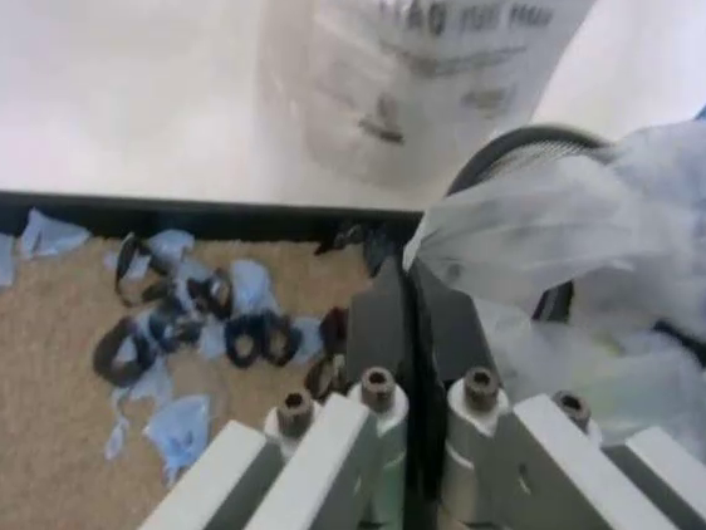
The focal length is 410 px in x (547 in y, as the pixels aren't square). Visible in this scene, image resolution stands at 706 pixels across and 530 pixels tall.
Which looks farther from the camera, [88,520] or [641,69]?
[641,69]

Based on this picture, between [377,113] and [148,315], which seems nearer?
[377,113]

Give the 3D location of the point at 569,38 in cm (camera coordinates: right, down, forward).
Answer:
(23.7, -18.5, 43.9)

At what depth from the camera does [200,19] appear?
363 mm

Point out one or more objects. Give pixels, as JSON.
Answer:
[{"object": "film", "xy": [559, 227]}]

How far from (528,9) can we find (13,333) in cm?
55.7

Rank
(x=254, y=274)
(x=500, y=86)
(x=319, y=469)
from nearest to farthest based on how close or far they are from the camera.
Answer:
(x=319, y=469) → (x=500, y=86) → (x=254, y=274)

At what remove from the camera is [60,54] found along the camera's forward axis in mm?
356

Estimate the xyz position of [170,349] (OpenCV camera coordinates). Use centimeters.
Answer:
(-20.4, 7.2, 45.9)

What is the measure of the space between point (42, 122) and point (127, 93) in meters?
0.081

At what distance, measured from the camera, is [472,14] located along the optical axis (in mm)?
319

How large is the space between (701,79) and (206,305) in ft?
2.379

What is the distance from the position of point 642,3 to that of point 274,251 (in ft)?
1.632

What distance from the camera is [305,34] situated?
0.328 m

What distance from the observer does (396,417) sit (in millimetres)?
87

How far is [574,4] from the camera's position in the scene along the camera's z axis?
403 millimetres

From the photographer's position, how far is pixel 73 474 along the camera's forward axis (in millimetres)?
385

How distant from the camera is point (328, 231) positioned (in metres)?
0.576
